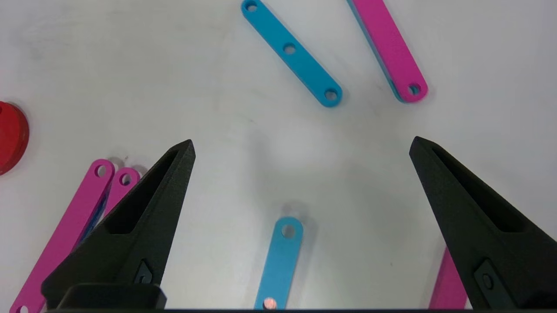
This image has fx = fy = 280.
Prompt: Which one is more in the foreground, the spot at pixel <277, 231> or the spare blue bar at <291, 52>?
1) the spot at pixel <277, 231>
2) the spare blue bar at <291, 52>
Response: 1

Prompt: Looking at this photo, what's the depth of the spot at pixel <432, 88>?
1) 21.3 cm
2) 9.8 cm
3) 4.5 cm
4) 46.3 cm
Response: 1

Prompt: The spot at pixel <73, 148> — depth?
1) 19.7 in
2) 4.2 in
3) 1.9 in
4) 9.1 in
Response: 4

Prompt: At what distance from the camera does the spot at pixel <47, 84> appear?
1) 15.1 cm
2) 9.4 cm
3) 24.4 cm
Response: 3

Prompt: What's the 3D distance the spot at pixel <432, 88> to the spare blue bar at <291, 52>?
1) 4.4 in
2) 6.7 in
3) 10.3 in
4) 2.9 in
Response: 1

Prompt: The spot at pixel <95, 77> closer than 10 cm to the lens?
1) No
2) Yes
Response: 1

